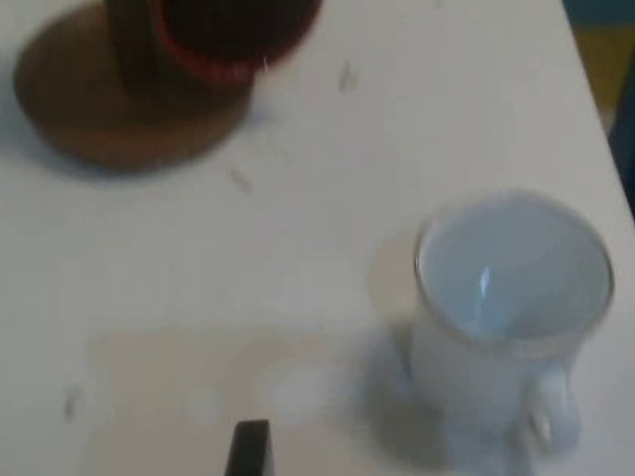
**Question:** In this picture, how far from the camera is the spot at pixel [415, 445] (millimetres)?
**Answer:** 412 millimetres

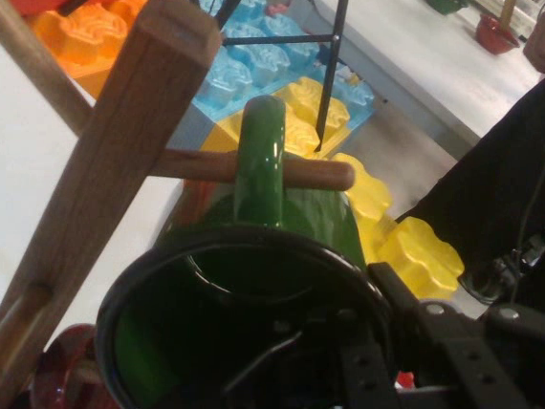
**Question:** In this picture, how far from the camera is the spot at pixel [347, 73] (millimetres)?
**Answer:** 1162 millimetres

